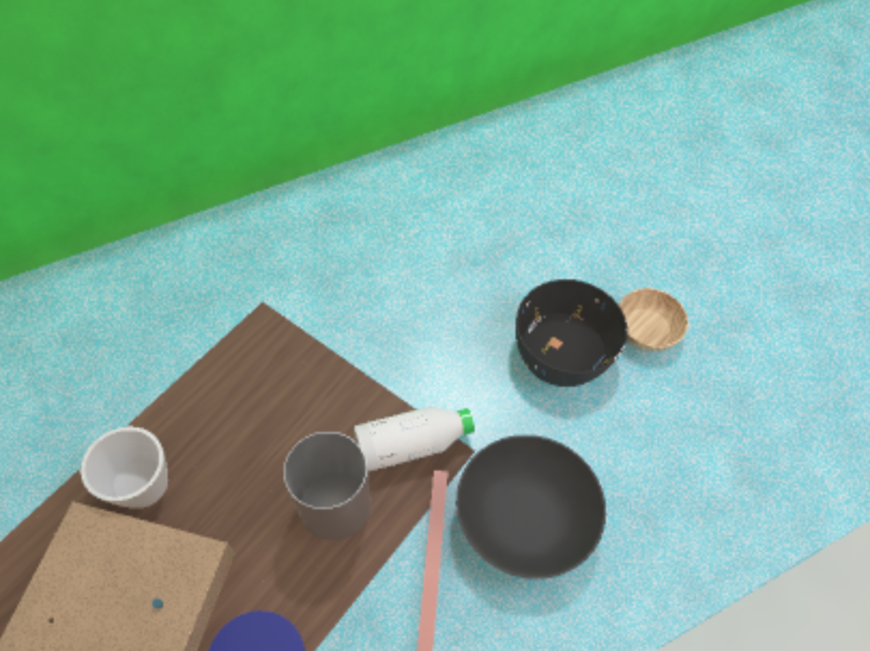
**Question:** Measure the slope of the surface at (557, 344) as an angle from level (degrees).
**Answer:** 0°

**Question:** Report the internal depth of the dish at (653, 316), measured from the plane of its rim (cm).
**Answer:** 2.7 centimeters

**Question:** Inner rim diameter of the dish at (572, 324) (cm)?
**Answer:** 13.1 centimeters

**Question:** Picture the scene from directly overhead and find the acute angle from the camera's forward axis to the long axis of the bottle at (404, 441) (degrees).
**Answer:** 70°

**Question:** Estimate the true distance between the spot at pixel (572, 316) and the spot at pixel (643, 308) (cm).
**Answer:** 9.7 centimeters

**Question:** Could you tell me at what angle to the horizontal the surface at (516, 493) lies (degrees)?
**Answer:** 2°

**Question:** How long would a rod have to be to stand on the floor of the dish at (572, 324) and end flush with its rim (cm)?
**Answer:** 5.6 centimeters

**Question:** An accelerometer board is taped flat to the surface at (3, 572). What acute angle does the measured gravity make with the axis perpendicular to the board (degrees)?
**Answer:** 0°

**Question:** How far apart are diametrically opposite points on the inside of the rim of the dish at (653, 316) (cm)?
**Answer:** 8.6 centimeters

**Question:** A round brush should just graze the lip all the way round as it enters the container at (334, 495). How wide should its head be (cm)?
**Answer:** 7.9 centimeters

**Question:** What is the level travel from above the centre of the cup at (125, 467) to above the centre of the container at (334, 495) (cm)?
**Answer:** 22.1 centimeters

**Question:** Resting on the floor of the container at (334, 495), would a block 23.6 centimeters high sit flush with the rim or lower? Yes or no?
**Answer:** no

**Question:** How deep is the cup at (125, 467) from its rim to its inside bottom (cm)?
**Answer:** 5.4 centimeters

